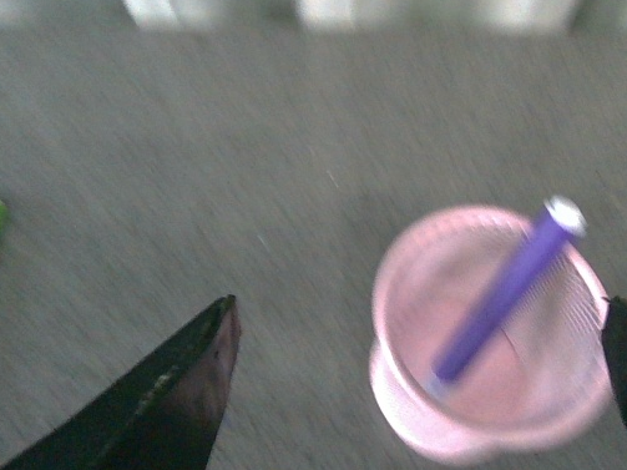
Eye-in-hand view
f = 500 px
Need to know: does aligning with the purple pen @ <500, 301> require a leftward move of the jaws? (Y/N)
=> N
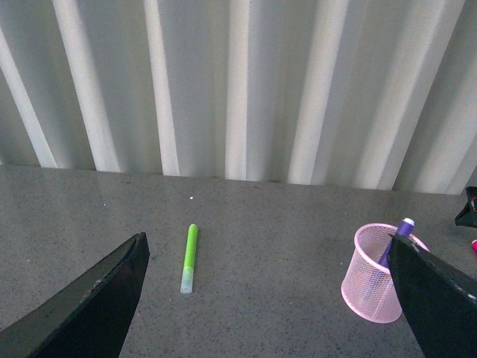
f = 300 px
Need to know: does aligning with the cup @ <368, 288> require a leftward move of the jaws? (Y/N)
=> N
